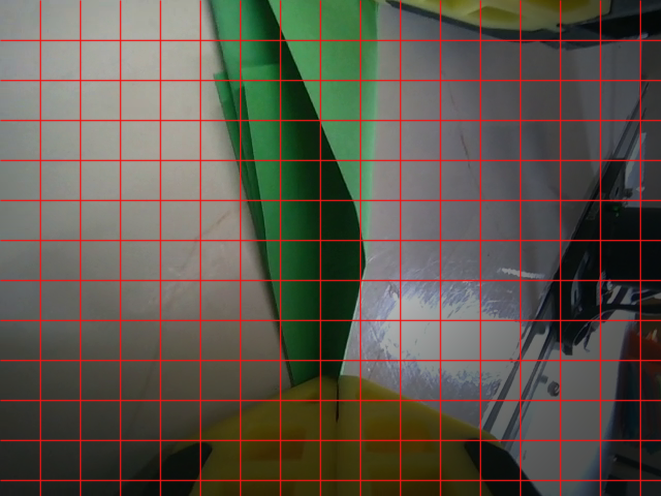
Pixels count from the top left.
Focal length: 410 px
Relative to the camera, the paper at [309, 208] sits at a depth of 8.3 cm.
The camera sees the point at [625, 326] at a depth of 58.6 cm.
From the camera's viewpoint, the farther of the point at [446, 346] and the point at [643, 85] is the point at [643, 85].
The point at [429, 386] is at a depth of 14.0 cm.
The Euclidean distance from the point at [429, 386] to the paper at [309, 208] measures 8.9 cm.
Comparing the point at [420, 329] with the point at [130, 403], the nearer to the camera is the point at [130, 403].
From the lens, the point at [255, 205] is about 7.5 cm away.
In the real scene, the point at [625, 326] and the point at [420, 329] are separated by 61.2 cm, point to point.
